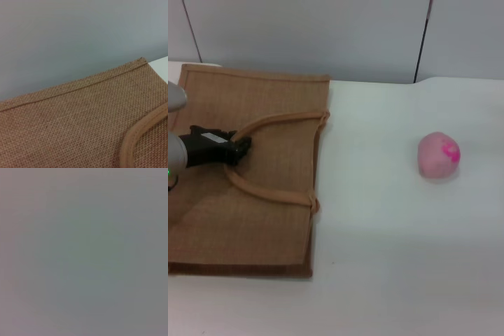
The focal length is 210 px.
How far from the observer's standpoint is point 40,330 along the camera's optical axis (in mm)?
312

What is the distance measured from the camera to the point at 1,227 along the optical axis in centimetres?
29.5

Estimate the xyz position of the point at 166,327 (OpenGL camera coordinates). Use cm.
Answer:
(10.8, -9.9, -28.0)

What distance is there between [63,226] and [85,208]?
0.038 m

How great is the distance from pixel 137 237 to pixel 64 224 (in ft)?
0.314

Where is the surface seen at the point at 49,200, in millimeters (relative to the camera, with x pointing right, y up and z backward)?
(-45, 68, -280)

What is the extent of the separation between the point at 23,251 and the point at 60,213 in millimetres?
75

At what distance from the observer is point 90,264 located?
285 millimetres

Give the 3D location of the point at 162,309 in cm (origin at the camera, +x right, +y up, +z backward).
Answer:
(10.1, -7.5, -27.9)

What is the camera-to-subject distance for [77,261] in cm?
28.7

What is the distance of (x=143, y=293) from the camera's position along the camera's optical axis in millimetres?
280

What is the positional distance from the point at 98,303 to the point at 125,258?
0.235ft

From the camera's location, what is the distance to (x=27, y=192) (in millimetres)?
283

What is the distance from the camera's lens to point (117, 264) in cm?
28.0

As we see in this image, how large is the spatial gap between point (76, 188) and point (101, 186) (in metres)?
0.033

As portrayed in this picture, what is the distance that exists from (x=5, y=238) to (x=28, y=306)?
0.103 metres

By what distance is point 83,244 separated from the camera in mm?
283

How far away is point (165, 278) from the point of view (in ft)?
0.897
